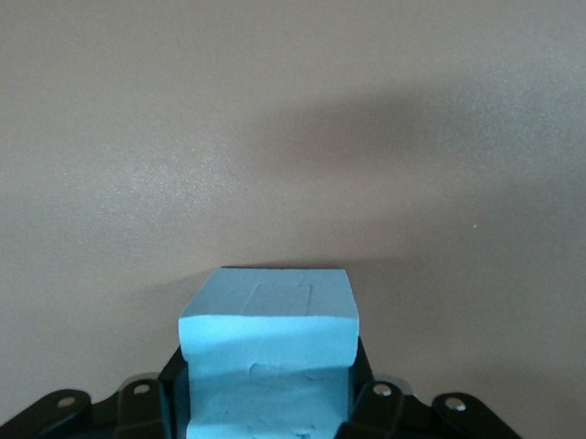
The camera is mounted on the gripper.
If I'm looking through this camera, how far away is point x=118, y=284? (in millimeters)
Looking through the camera, point x=118, y=284 is about 190 mm away.
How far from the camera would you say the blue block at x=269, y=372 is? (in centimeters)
In camera coordinates, the blue block at x=269, y=372 has a depth of 13.1 cm.
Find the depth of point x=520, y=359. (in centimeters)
Point x=520, y=359 sits 18.7 cm from the camera.
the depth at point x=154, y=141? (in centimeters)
The range from the camera to point x=154, y=141 is 17.9 cm.
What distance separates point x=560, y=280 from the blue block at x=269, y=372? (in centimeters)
As the crow flies, point x=560, y=280 to the blue block at x=269, y=372 is 14.4 cm.
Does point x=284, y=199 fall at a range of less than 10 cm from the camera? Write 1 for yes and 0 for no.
0
